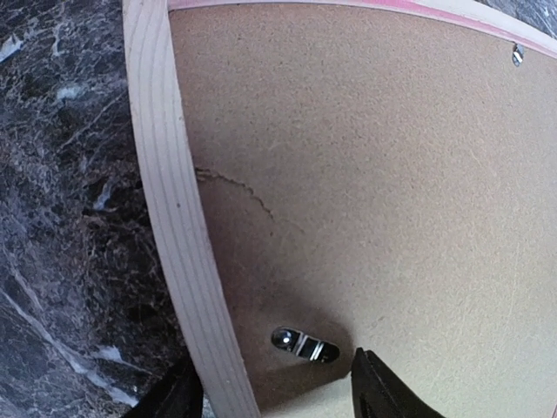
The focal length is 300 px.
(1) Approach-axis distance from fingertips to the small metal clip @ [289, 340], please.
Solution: Around 0.6 centimeters.
